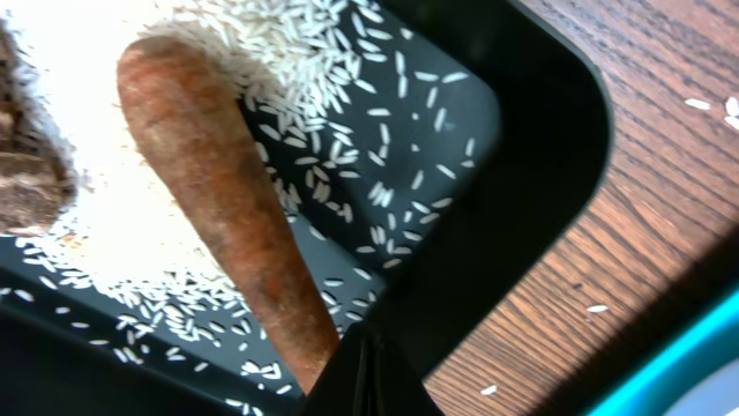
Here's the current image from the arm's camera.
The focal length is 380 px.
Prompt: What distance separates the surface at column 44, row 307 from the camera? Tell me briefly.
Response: The surface at column 44, row 307 sits about 14.4 centimeters away.

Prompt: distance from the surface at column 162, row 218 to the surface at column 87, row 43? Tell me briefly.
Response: Approximately 5.5 centimeters.

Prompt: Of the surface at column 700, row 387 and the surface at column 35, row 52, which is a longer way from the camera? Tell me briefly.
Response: Probably the surface at column 700, row 387.

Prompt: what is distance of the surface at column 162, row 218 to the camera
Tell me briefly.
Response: Depth: 12.5 centimeters.

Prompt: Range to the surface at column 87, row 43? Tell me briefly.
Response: Roughly 10.4 centimeters.

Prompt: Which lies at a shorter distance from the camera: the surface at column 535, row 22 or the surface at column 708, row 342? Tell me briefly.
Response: the surface at column 535, row 22

